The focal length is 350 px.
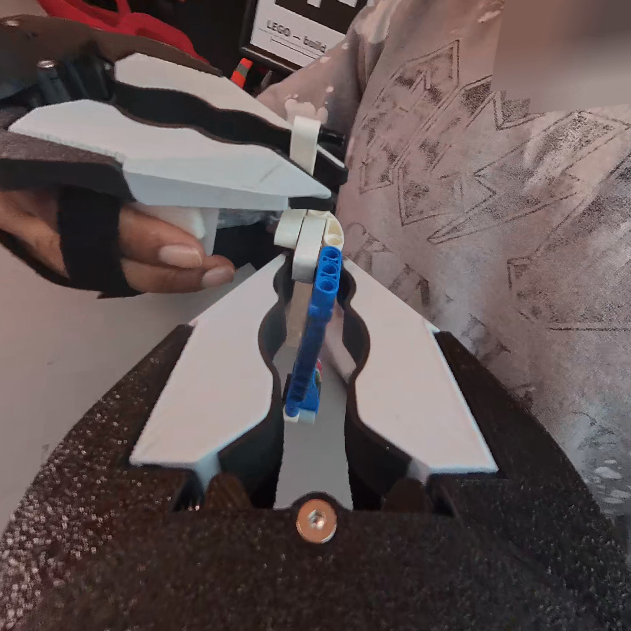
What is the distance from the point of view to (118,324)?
0.814ft

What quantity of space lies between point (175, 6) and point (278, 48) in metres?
4.188

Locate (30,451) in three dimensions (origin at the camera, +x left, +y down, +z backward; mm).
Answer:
(138, 66, -175)

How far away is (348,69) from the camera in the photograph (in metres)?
0.309

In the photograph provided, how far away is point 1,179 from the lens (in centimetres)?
10.6

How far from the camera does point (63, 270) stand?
140 millimetres

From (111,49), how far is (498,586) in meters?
0.200

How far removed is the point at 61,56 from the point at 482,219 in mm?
220

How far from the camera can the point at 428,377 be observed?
0.082 meters

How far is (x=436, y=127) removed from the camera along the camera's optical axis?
234mm

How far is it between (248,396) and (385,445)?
30 mm

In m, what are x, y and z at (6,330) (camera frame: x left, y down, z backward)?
(0.188, 0.009, -0.215)

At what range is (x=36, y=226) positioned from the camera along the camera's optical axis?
135mm

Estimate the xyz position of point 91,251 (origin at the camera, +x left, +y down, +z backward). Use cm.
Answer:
(8.3, -2.4, -12.8)

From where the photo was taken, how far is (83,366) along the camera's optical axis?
0.711 feet

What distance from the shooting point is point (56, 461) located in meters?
0.067

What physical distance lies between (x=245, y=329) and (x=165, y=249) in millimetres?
58
